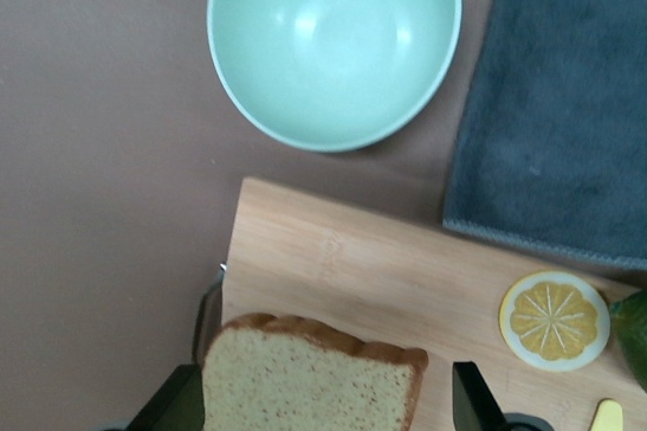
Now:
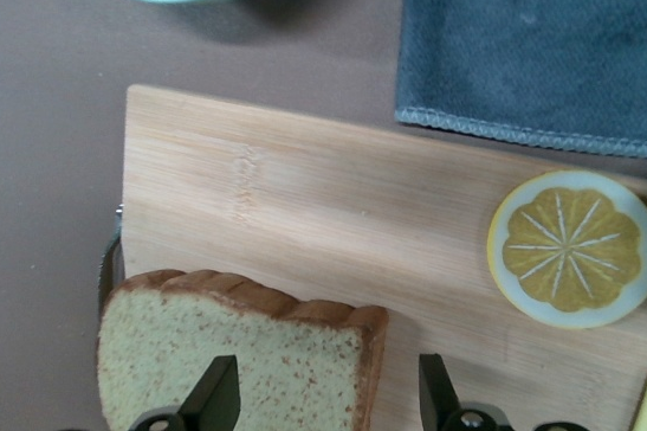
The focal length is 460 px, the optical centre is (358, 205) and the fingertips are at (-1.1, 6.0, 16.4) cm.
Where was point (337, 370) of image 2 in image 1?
[393, 393]
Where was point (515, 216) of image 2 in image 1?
[519, 296]
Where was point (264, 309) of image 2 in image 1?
[342, 348]
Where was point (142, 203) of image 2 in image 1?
[244, 262]
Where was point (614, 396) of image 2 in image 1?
[576, 416]
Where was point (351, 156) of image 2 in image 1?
[411, 247]
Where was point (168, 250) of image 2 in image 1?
[261, 298]
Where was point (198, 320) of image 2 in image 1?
[290, 353]
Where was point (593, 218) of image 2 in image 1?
[569, 302]
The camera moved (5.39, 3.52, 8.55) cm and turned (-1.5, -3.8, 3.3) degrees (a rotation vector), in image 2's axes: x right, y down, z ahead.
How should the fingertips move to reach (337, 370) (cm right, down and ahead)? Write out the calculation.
Match in image 1: (393, 393)
Lens distortion: small
With the camera's turn undone = (393, 393) rotated by (1.5, 3.8, -3.3) degrees = (434, 377)
Shift in x = 434 - 337 = 97 px
Pixels from centre = 434 - 358 = 76 px
Depth = (focal length · move right - pixels from centre · move ahead) / shift = (460 · 5.39 - 76 · 8.55) / 97 = (2479.4 - 649.8) / 97 = 1829.6 / 97 = 18.9 cm
Right of the camera = (x - centre x) · depth / focal length = (337 - 358) · 18.9 / 460 = -0.9 cm
Down from the camera = (y - centre y) · depth / focal length = (370 - 205) · 18.9 / 460 = 6.8 cm
From the fingertips = (right, down, depth) - fingertips = (-0.9, 6.8, 18.9) - (-1.1, 6.0, 16.4) = (0.2, 0.8, 2.5) cm
Is that point where the fingertips would close? no
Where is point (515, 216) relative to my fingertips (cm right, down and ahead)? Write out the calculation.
Match in image 1: (519, 296)
Lens distortion: small
With the camera's turn undone = (519, 296) rotated by (1.5, 3.8, -3.3) degrees = (558, 275)
Shift in y = 275 - 216 = 59 px
Pixels from centre = 275 - 205 = 70 px
Depth = (focal length · move down - pixels from centre · move ahead) / shift = (460 · 3.52 - 70 · 8.55) / 59 = (1619.2 - 598.5) / 59 = 1020.7 / 59 = 17.3 cm
Right of the camera = (x - centre x) · depth / focal length = (515 - 358) · 17.3 / 460 = 5.9 cm
Down from the camera = (y - centre y) · depth / focal length = (216 - 205) · 17.3 / 460 = 0.4 cm
From the fingertips = (right, down, depth) - fingertips = (5.9, 0.4, 17.3) - (-1.1, 6.0, 16.4) = (7.0, -5.6, 0.9) cm
Is that point where the fingertips would close? no
